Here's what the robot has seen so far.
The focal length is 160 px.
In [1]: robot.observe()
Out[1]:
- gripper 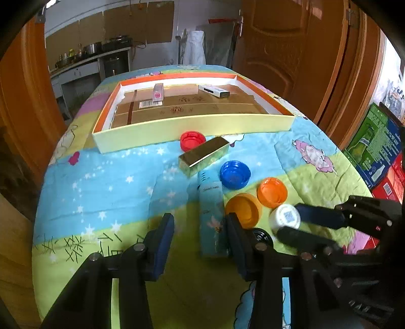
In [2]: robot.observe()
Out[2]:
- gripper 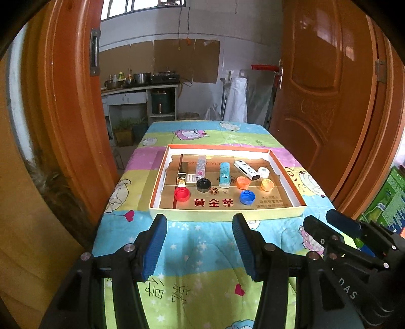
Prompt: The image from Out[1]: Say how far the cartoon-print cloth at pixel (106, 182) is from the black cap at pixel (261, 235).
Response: 156 mm

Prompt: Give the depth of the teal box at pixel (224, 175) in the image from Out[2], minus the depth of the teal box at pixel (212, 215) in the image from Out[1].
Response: 222 mm

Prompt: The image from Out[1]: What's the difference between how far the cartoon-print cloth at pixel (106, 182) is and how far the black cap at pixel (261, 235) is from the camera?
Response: 30 mm

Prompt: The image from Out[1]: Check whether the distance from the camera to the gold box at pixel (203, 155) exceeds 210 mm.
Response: No

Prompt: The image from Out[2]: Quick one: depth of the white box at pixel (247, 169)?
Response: 363 mm

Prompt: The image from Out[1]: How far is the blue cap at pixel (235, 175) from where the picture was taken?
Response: 159 mm

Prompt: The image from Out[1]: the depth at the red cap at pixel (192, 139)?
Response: 182 mm

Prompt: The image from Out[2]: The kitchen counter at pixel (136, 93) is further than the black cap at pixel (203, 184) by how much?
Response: 1096 mm

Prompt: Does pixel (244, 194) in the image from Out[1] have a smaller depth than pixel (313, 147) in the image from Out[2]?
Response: Yes

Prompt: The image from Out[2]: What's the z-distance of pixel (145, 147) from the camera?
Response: 465 mm

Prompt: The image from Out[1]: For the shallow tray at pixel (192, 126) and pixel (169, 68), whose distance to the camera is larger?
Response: Pixel (169, 68)

